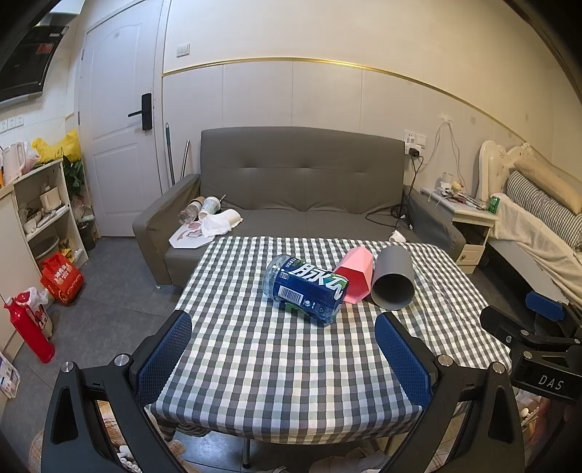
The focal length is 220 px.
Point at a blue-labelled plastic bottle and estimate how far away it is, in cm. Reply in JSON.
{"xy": [314, 289], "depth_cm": 28.0}
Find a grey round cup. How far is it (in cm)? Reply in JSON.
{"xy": [391, 271], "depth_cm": 29.8}
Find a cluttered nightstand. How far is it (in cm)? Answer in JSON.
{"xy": [473, 222], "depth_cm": 95.8}
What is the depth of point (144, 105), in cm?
100.1
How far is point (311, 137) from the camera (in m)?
1.075
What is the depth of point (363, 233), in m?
0.982
